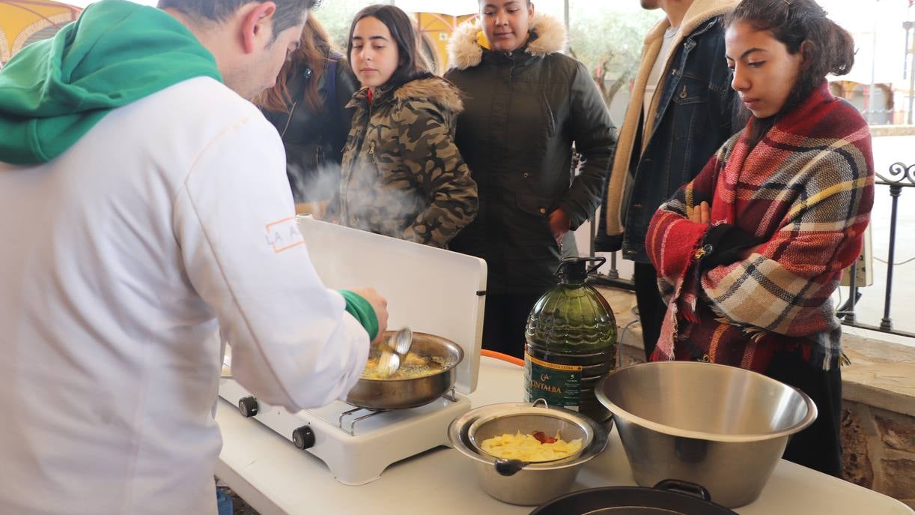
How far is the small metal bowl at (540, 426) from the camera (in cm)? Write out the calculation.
Edges: (449, 439), (607, 439)
Real size ≈ 25.4 cm
Apparent size = 607 - 449 = 158 px
Focal length ≈ 700 px
Depth = focal length * real size / apparent size = 700 * 25.4 / 158 = 112.5 cm
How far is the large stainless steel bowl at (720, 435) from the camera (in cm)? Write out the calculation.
Edges: (599, 383), (797, 434)
Real size ≈ 32.8 cm
Apparent size = sqrt((797 - 599)^2 + (434 - 383)^2) = 204 px
Depth = focal length * real size / apparent size = 700 * 32.8 / 204 = 112.5 cm
